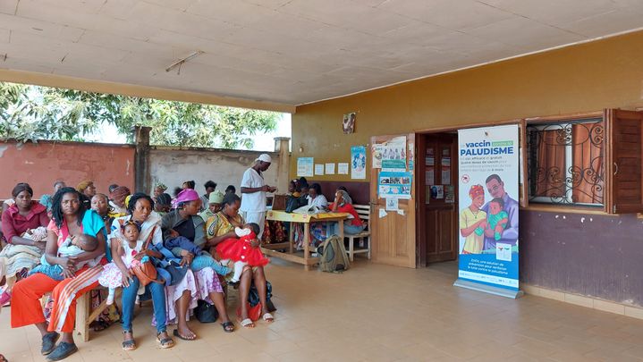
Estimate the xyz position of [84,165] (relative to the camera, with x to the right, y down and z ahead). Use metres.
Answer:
(-3.80, -0.24, 6.95)

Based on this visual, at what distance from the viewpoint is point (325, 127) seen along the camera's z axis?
26.3 ft

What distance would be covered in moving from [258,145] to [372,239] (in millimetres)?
8778

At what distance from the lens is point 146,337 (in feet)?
11.6

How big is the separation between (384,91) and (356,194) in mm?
1768

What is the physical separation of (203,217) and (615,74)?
4.23 metres

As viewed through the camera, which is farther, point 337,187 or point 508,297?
point 337,187

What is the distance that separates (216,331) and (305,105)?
5593 mm

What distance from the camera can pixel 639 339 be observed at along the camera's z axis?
3.58m

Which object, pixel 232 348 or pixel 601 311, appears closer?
pixel 232 348

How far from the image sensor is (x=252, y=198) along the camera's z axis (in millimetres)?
6055

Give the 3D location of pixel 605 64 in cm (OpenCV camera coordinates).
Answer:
(284, -116, 432)

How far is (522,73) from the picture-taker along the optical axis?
4.98 meters

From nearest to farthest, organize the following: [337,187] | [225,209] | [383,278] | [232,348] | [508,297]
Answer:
1. [232,348]
2. [225,209]
3. [508,297]
4. [383,278]
5. [337,187]

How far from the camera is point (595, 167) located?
4.46m

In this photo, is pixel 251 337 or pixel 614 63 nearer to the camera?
pixel 251 337

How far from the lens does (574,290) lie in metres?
4.58

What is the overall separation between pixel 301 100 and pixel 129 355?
228 inches

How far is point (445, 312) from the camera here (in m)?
4.25

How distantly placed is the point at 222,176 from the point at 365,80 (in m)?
3.47

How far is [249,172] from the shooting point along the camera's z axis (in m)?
5.98

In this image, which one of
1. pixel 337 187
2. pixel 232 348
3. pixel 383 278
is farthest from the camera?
pixel 337 187

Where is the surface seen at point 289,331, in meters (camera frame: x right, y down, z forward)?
(-0.28, 1.29, 3.71)
